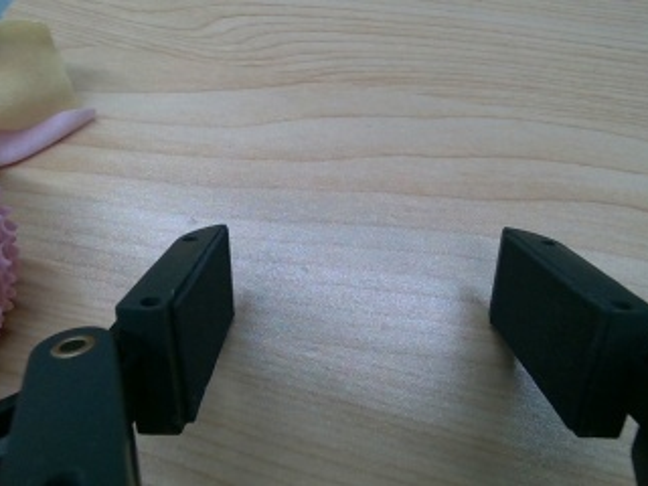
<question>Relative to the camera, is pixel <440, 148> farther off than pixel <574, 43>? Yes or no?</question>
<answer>No</answer>
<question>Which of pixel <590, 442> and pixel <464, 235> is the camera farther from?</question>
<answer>Pixel <464, 235></answer>
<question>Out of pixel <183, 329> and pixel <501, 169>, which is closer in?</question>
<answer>Pixel <183, 329></answer>
